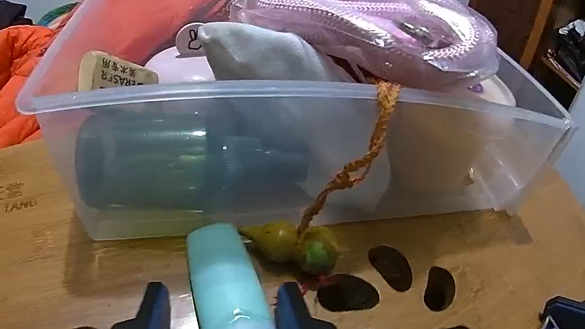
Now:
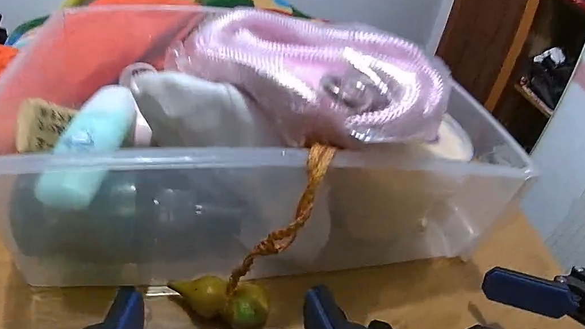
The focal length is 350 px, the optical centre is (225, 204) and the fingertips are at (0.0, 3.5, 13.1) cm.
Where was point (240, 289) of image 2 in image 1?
[312, 230]
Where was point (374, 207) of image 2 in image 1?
[426, 155]
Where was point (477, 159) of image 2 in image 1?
[521, 107]
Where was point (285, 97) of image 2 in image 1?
[361, 34]
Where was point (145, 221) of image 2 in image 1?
[214, 166]
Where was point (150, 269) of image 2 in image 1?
[216, 218]
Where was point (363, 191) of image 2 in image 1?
[417, 138]
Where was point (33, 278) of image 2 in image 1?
[96, 232]
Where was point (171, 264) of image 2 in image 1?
[237, 213]
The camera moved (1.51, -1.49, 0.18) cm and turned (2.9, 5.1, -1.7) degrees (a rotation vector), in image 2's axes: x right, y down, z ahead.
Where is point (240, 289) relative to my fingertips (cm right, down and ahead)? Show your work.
Same point in image 1: (312, 230)
Lens distortion: small
Without the rotation = (312, 230) rotated by (-2.9, -5.1, 1.7) degrees = (279, 249)
Shift in y = 249 - 289 = -40 px
Pixels from centre = 249 - 204 = 45 px
Depth = (focal length * move down - pixels from centre * move ahead) / shift = (350 * (-1.49) - 45 * 0.18) / (-40) = (-521.5 - 8.1) / (-40) = -529.6 / (-40) = 13.2 cm
Right of the camera = (x - centre x) * depth / focal length = (240 - 225) * 13.2 / 350 = 0.6 cm
Down from the camera = (y - centre y) * depth / focal length = (289 - 204) * 13.2 / 350 = 3.2 cm
From the fingertips = (right, down, depth) - fingertips = (0.6, 3.2, 13.2) - (0.0, 3.5, 13.1) = (0.6, -0.3, 0.1) cm
Between the fingers? yes
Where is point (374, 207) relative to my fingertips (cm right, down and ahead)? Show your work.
Same point in image 1: (426, 155)
Lens distortion: too large to triangulate
Estimated depth ~ 12.7 cm
Right of the camera ~ 5.8 cm
Down from the camera ~ 0.1 cm
From the fingertips = (right, down, depth) - fingertips = (5.8, 0.1, 12.7) - (0.0, 3.5, 13.1) = (5.8, -3.4, -0.4) cm
Between the fingers? no
